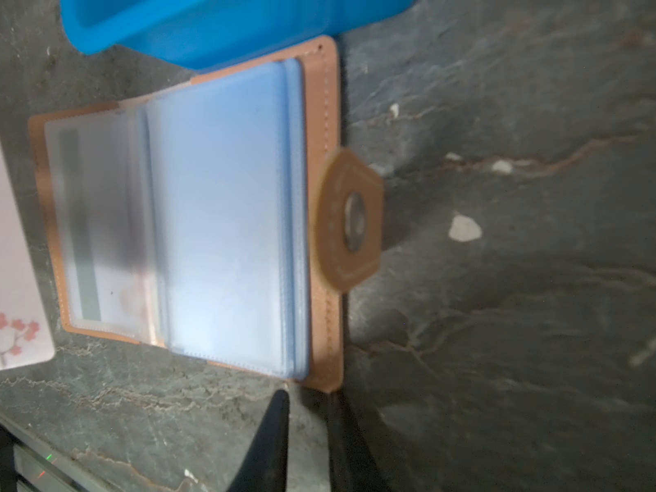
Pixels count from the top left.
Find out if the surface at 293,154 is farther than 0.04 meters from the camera Yes
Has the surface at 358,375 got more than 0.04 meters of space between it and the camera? Yes
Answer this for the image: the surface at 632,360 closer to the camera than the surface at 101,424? Yes
